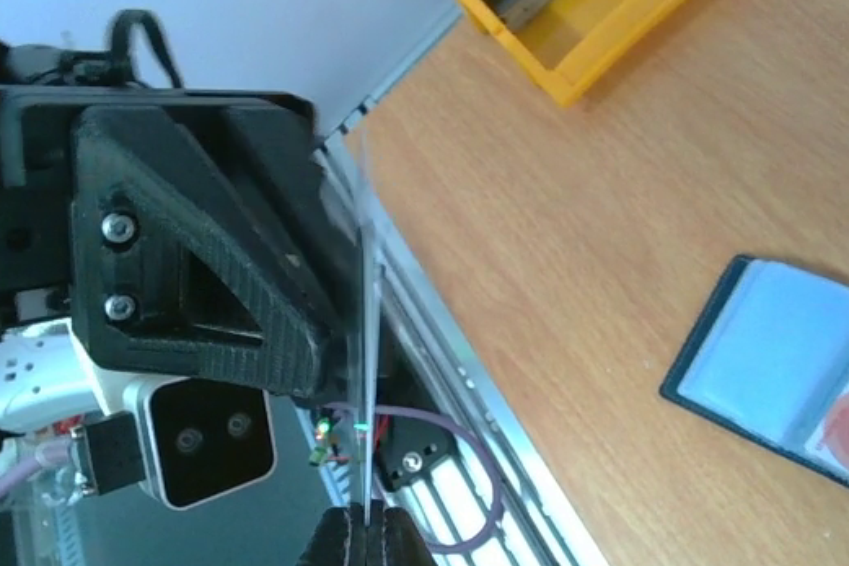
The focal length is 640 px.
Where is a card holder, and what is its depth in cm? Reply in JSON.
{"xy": [781, 364], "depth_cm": 36.7}
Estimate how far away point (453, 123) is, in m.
0.58
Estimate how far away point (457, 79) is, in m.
0.59
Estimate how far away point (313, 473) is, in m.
0.56
